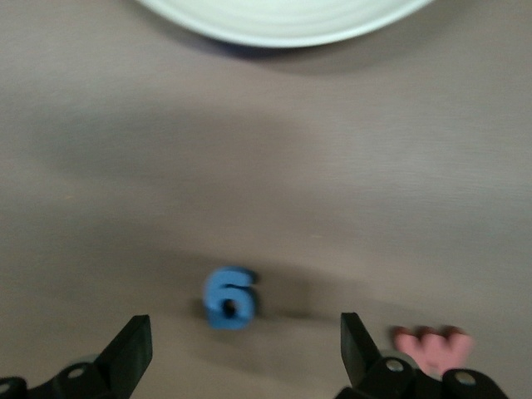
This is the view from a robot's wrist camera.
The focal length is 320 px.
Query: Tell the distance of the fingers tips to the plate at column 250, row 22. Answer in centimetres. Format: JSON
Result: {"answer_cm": 13.8}
